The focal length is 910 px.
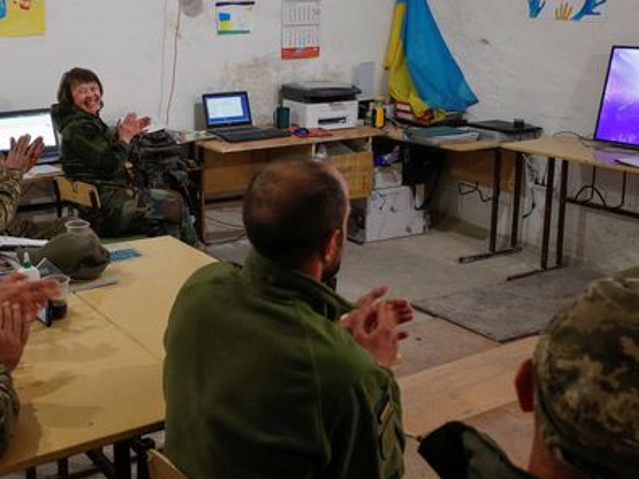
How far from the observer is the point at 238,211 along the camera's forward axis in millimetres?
6401

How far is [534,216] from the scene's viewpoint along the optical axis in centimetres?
615

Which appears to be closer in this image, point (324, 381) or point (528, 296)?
point (324, 381)

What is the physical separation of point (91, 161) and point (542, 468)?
11.8 ft

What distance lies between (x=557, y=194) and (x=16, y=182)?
3738mm

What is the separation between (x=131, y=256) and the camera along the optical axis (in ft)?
9.85

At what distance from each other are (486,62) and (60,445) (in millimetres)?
5081

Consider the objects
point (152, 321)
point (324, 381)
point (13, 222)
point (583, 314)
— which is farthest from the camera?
point (13, 222)

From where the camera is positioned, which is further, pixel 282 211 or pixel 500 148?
pixel 500 148

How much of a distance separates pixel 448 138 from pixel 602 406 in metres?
5.02

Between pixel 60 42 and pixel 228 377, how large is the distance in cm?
427

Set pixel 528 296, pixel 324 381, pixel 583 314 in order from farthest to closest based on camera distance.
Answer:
pixel 528 296 → pixel 324 381 → pixel 583 314

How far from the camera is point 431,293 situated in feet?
17.0

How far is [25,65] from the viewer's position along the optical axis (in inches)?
205

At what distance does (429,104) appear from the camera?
6.55m

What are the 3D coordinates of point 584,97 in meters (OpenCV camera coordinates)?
(1.61, -0.86, 5.71)

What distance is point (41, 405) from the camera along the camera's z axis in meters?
1.92

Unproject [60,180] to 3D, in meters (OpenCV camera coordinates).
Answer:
(-1.26, -0.29, 4.31)

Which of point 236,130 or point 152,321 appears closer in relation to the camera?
point 152,321

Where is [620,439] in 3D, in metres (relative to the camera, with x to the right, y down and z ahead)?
(0.29, 0.19, 0.90)

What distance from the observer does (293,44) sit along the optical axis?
20.8 ft

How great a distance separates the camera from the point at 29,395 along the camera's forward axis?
1.96m

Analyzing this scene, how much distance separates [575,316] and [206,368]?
79cm
